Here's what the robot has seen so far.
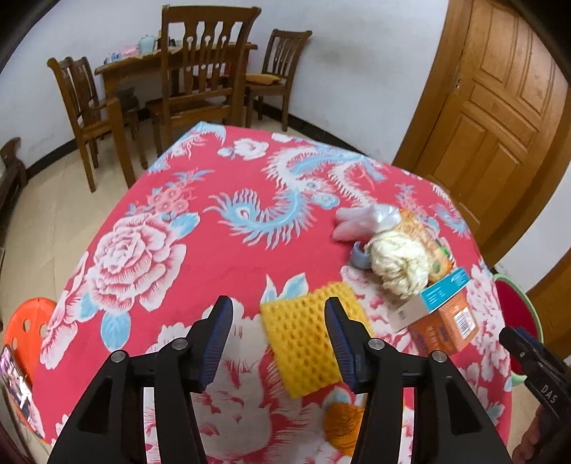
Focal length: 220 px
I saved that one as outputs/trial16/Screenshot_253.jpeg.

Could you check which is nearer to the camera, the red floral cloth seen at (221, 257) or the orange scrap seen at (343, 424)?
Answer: The orange scrap.
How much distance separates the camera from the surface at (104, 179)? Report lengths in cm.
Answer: 106.5 cm.
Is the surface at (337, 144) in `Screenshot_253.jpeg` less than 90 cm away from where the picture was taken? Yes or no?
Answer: No.
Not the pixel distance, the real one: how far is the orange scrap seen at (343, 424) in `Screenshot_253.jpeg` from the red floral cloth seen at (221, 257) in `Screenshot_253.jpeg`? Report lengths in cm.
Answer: 17.0 cm.
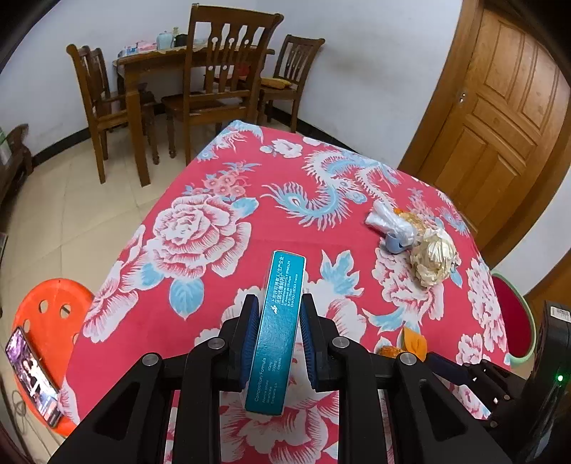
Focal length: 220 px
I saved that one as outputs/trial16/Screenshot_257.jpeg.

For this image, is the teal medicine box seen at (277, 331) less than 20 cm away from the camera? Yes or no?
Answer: Yes.
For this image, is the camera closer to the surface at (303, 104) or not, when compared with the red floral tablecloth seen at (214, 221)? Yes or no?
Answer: No.
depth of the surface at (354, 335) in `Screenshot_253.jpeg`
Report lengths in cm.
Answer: 8.3 cm.
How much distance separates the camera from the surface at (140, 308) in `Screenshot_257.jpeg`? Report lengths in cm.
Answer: 15.6 cm.
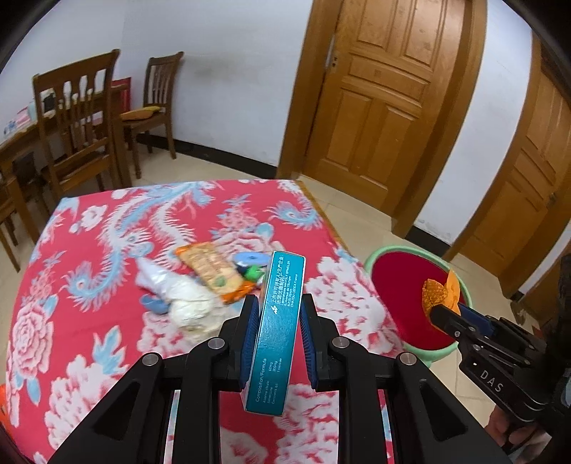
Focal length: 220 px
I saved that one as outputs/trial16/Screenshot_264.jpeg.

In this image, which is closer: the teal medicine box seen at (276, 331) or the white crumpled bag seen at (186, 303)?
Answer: The teal medicine box.
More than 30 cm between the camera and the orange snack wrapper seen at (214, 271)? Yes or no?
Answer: No.
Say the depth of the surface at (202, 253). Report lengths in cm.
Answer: 26.0 cm.
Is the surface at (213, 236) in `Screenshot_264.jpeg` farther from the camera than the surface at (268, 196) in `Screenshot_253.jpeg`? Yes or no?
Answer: Yes.
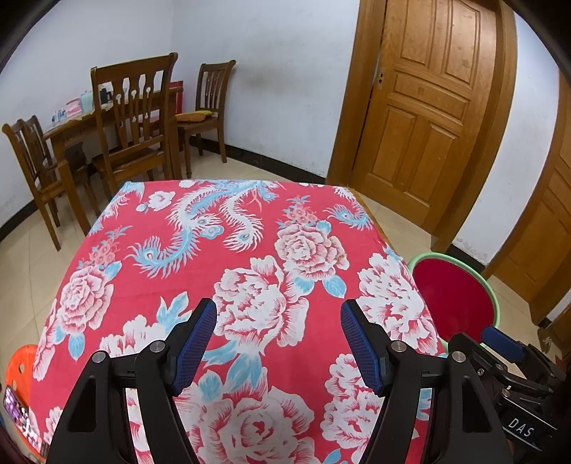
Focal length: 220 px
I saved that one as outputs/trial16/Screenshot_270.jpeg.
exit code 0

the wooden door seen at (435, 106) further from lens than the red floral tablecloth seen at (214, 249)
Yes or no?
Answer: Yes.
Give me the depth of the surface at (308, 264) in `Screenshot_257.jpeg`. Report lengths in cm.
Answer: 21.9 cm.
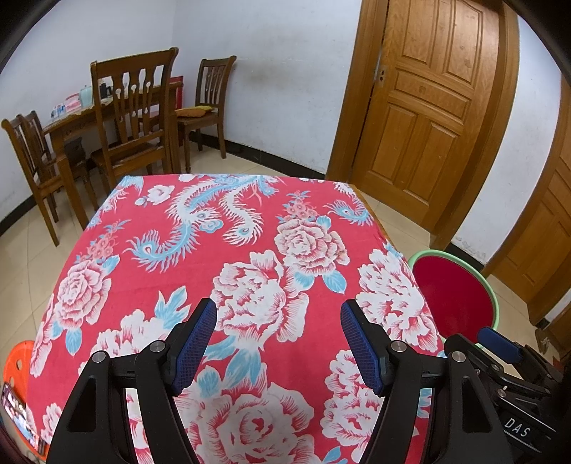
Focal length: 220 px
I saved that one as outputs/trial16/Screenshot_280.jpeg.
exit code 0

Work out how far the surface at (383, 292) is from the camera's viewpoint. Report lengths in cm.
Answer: 27.8 cm.
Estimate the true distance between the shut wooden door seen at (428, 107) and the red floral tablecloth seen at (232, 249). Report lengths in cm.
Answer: 149.9 cm.
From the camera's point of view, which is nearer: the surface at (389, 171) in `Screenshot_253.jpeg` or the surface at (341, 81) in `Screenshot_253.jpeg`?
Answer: The surface at (389, 171) in `Screenshot_253.jpeg`.
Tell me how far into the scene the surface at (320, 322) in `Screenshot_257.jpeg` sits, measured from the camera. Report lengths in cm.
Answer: 9.2 cm.
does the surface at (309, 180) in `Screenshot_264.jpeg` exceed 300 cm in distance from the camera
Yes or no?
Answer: No.
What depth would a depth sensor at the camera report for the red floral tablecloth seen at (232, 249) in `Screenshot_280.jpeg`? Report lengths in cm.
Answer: 30.2 cm.
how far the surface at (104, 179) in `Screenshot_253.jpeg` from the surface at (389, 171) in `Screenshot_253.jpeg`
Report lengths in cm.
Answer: 157.3 cm.
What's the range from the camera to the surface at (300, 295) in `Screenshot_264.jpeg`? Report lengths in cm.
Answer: 11.2 cm.
